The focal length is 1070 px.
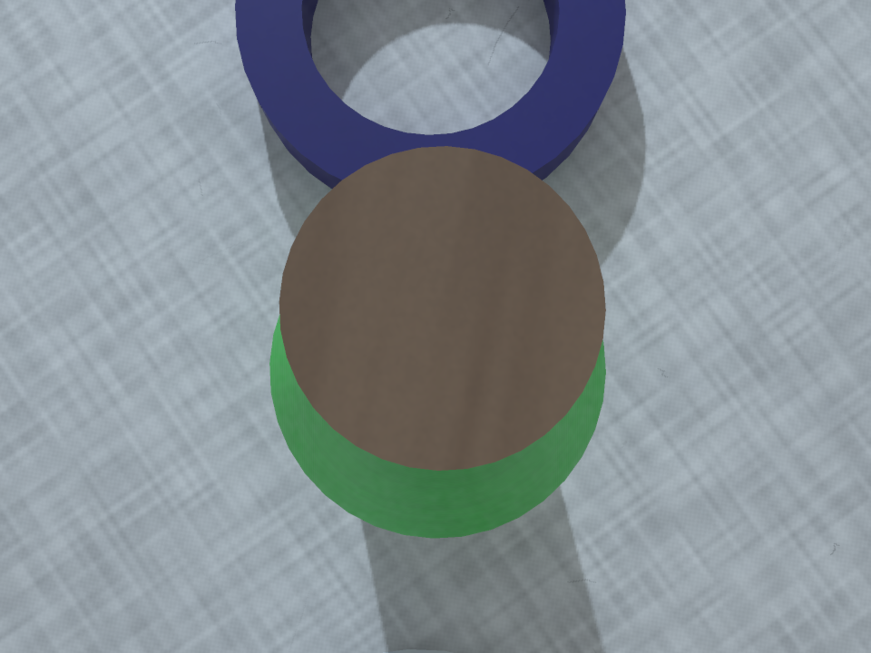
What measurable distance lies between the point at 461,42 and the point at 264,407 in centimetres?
13.1

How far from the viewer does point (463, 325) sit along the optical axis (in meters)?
0.10

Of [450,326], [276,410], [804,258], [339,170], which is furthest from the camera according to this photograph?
[804,258]

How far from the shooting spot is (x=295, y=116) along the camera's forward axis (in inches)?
12.28

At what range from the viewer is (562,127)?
31.2 cm

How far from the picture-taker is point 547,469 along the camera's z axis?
0.576ft

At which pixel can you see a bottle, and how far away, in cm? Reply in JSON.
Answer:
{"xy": [439, 343], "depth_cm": 9.8}

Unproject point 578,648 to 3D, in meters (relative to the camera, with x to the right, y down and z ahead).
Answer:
(0.043, 0.097, 0.321)

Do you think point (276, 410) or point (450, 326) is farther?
point (276, 410)

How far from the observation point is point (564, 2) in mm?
316

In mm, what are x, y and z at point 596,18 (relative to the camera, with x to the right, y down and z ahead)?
(47, -91, 315)

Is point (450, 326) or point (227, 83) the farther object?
point (227, 83)

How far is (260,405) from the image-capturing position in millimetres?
328

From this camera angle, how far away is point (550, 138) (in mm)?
312

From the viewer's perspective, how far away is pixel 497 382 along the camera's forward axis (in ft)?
0.32

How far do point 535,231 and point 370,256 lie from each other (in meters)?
0.01

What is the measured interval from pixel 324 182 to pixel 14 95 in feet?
0.34

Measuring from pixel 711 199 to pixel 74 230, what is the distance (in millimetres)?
199
